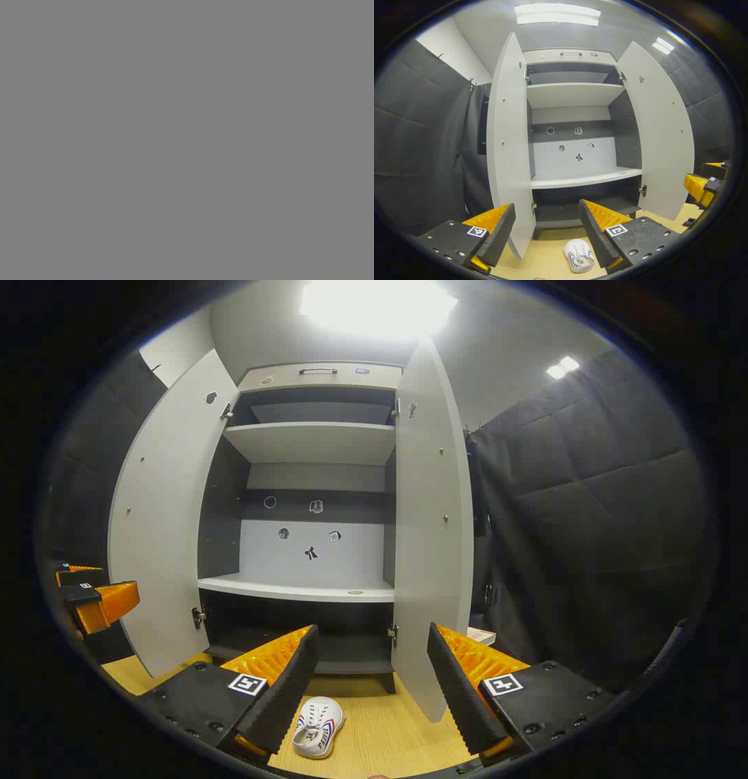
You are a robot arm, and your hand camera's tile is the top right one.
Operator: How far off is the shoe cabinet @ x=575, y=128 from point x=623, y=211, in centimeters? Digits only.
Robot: 63.0
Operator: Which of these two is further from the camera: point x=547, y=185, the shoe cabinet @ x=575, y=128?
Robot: shoe cabinet @ x=575, y=128
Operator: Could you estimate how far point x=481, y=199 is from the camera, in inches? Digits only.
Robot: 33.9
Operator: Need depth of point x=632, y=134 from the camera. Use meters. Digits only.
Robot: 0.594
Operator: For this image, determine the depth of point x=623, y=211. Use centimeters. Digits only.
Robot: 43.9
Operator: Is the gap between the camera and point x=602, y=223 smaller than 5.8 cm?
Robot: No.
